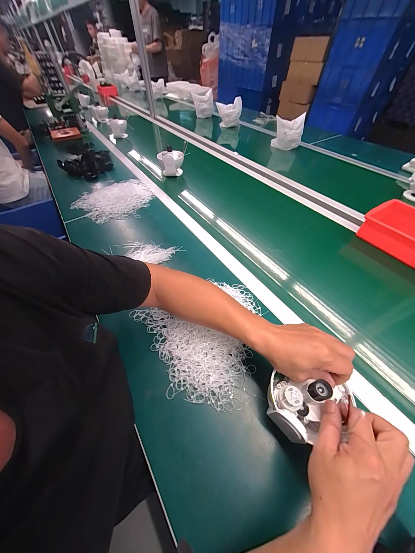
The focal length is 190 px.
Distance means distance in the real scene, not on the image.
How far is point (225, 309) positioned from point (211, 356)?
0.113 meters

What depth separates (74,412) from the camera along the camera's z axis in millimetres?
219

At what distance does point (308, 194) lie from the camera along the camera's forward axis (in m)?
0.786

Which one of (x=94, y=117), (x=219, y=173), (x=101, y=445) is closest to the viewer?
(x=101, y=445)

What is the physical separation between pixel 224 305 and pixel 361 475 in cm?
23.7

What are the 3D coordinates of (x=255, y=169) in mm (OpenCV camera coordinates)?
(236, -524, 936)

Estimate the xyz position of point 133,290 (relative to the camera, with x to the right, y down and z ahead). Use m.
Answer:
(-0.122, 0.023, 0.318)

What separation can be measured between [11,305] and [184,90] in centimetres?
226.9

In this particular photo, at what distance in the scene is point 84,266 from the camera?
25.4 centimetres

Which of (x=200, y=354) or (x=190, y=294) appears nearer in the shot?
(x=190, y=294)

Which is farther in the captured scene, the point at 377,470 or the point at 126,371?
the point at 126,371

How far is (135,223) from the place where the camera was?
677 millimetres

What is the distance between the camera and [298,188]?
0.816m

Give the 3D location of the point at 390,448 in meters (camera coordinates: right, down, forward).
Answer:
(0.204, 0.192, 0.213)

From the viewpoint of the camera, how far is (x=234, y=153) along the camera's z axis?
103.2cm

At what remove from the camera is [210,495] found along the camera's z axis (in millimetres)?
270

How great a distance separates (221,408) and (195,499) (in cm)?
11.3

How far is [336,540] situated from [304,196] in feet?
2.860

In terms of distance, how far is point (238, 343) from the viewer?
1.282 ft

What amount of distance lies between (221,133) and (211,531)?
1.771 meters

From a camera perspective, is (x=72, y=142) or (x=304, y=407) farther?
(x=72, y=142)

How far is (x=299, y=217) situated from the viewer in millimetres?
782

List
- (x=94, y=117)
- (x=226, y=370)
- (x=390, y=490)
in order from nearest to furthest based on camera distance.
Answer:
1. (x=390, y=490)
2. (x=226, y=370)
3. (x=94, y=117)
